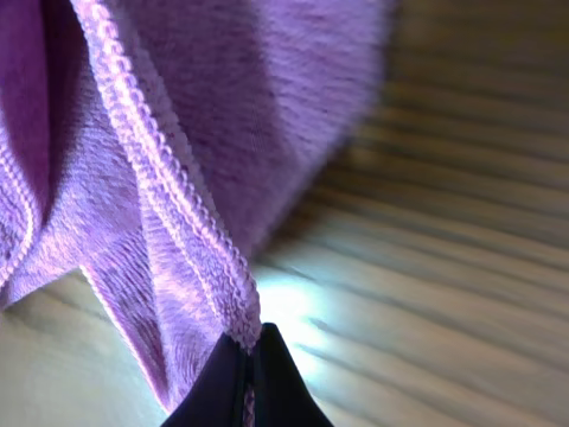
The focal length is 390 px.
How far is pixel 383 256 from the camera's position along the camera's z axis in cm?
11.3

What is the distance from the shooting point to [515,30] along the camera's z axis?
90mm

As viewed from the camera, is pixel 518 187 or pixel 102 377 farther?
pixel 102 377

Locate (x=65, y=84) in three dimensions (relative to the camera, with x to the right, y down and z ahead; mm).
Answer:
(-68, -40, 113)

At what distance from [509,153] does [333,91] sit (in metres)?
0.04

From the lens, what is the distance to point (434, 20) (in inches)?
3.60

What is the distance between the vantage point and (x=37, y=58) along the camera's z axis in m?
0.11

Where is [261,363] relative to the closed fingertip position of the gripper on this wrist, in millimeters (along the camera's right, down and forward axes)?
(5, -6, -23)

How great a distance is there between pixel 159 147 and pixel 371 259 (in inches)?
2.64

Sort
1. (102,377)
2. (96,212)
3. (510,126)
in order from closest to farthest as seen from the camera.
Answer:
(510,126) → (96,212) → (102,377)

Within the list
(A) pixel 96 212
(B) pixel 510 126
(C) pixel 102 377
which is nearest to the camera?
(B) pixel 510 126

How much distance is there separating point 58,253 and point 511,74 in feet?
0.48

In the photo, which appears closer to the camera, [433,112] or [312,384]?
[433,112]

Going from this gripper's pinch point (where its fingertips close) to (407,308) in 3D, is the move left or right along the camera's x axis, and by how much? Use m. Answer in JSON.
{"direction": "right", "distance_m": 0.045}

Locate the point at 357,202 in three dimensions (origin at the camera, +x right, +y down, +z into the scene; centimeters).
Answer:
(2.0, -0.3, 10.9)

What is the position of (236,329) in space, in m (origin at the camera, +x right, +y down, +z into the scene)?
(-0.011, 0.026, 0.085)

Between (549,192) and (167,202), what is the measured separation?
98 mm

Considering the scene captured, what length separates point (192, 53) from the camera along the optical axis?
10.3 centimetres

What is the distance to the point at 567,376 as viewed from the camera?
0.11 m

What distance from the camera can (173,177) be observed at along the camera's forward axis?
9.8 centimetres

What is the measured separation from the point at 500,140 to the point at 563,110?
1.3 centimetres

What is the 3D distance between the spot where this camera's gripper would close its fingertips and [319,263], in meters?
0.04

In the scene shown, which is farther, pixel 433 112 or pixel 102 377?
pixel 102 377

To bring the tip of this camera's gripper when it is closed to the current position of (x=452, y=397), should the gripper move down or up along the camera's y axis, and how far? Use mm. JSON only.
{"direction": "down", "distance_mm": 23}

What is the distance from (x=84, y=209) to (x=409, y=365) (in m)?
0.12

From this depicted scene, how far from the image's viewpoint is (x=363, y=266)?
0.12 meters

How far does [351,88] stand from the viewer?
10.0 cm
